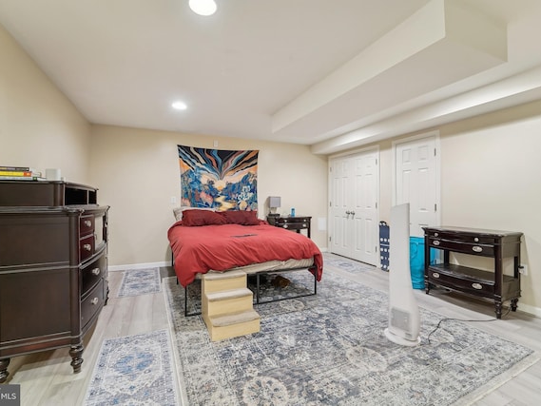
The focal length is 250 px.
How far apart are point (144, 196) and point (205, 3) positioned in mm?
3491

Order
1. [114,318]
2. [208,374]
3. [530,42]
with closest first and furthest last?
[208,374]
[530,42]
[114,318]

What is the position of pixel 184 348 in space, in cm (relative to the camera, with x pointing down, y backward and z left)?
(119, -201, 70)

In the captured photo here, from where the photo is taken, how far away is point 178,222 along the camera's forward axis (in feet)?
14.3

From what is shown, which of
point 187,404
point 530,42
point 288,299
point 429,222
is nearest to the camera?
point 187,404

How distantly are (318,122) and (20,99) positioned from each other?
309 centimetres

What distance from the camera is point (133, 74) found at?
2.47 m

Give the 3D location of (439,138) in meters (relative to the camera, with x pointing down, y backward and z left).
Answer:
(-0.93, -3.70, -2.41)

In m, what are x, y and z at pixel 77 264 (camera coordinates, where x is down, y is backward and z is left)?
(0.44, -1.70, 1.37)

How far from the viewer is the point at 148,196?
4.36 metres

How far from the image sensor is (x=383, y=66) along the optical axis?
2.05 m

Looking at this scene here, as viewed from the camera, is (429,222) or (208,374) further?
(429,222)

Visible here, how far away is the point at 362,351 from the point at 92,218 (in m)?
2.50

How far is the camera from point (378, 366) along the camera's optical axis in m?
1.86

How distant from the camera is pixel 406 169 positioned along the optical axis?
417 centimetres

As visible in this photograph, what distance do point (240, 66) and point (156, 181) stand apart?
2861 mm

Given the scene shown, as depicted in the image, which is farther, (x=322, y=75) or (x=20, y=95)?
(x=322, y=75)

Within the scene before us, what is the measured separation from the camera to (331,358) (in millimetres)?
1935

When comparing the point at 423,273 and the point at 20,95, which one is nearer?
the point at 20,95

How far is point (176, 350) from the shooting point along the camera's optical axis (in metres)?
1.99

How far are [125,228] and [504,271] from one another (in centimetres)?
535

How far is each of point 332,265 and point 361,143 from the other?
2347mm

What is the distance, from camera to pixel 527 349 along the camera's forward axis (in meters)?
2.14
